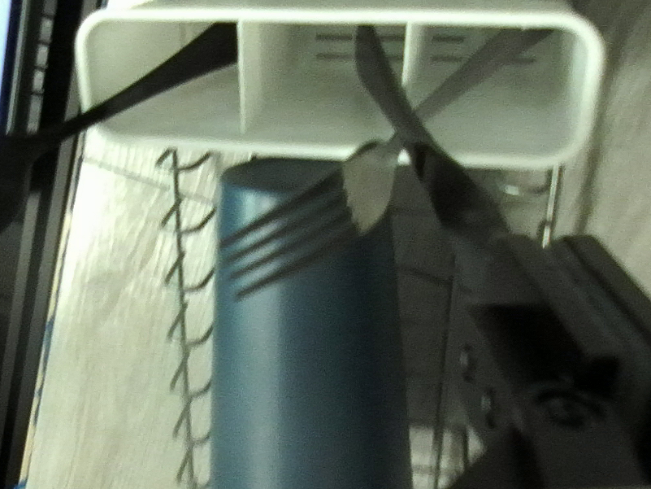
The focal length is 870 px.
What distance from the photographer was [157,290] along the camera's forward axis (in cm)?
43.0

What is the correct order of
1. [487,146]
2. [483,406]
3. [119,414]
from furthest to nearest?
1. [119,414]
2. [487,146]
3. [483,406]

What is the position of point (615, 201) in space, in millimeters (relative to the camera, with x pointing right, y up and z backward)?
(114, 16, -376)

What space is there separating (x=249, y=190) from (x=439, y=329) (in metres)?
0.131

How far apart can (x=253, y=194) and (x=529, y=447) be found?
0.702ft

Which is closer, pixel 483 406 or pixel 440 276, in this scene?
pixel 483 406

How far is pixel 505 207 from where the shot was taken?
1.260 ft

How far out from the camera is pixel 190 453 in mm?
464

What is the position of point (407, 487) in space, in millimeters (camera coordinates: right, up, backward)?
(33, -100, -366)

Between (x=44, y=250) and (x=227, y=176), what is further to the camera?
(x=44, y=250)

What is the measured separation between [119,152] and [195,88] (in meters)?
0.108

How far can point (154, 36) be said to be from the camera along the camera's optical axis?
0.298m

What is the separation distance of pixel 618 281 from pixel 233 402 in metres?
0.217

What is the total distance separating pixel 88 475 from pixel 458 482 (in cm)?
41.5

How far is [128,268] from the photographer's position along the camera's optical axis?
0.428 meters

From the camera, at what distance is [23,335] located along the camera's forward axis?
46.1 cm

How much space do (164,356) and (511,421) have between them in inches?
13.46

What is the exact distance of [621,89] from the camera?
1.182 feet

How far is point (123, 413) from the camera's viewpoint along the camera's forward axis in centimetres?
46.5

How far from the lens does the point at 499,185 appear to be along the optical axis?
14.94 inches

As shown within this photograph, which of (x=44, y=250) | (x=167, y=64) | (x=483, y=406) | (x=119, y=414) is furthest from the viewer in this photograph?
(x=119, y=414)

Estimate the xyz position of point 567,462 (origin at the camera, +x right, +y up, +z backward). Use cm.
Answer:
(2.9, -2.7, -11.3)

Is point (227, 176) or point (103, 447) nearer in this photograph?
point (227, 176)
